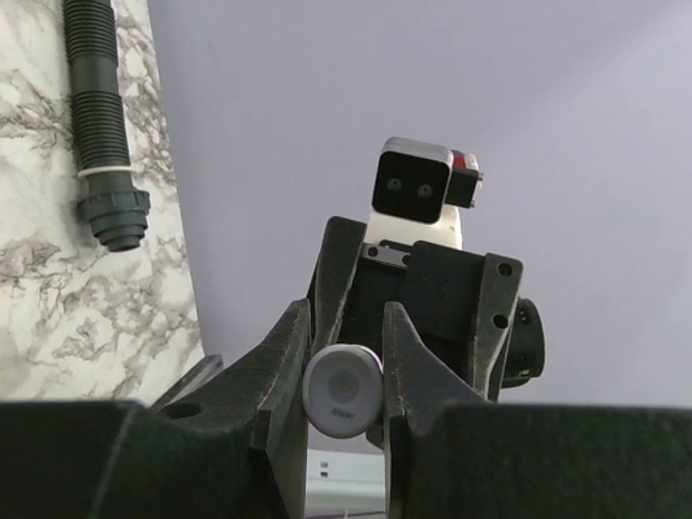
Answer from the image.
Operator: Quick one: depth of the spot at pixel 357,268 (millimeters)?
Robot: About 283 mm
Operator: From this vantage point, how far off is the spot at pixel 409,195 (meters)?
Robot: About 0.296 m
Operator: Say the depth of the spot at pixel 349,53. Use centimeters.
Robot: About 76.2 cm
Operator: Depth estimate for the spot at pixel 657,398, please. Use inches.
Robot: About 31.4 in
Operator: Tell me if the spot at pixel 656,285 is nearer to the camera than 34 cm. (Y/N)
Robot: N
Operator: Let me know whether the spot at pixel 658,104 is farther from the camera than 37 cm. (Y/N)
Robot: Y
